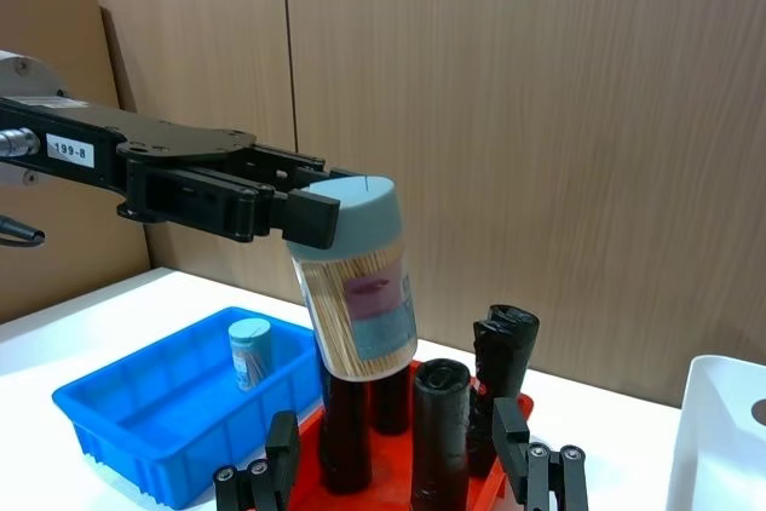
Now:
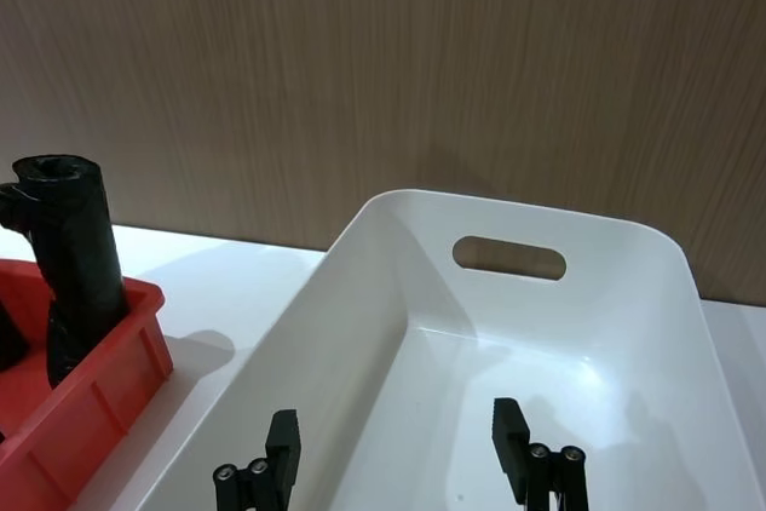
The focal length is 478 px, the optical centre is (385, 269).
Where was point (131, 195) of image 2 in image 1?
[446, 323]
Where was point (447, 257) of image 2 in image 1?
[746, 413]
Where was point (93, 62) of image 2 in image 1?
[458, 236]
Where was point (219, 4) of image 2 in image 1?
[569, 214]
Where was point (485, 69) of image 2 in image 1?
out of view
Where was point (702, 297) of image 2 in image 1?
out of view
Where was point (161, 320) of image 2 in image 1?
hidden
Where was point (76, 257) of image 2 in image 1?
[513, 370]
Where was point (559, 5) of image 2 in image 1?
out of view
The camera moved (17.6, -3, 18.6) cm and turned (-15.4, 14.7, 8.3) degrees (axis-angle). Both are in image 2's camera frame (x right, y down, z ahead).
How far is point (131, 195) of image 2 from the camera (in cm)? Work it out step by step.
In image 1: (446, 323)
Lens distortion: small
Corrected for the turn = (446, 323) rotated by (15.4, -14.7, -8.3) degrees = (320, 193)
Parallax in x = 320 - 131 = 189 px
Pixels from centre = 320 - 385 = -65 px
Depth = (focal length * move right - pixels from centre * move ahead) / parallax = (478 * 17.6 - (-65) * 18.6) / 189 = (8412.8 - (-1209)) / 189 = 9621.8 / 189 = 50.9 cm
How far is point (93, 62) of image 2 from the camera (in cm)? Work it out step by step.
In image 1: (458, 236)
Lens distortion: small
Corrected for the turn = (458, 236) rotated by (15.4, -14.7, -8.3) degrees = (319, 100)
Parallax in x = 319 - 93 = 226 px
Pixels from centre = 319 - 385 = -66 px
Depth = (focal length * move right - pixels from centre * move ahead) / parallax = (478 * 17.6 - (-66) * 18.6) / 226 = (8412.8 - (-1227.6)) / 226 = 9640.4 / 226 = 42.7 cm
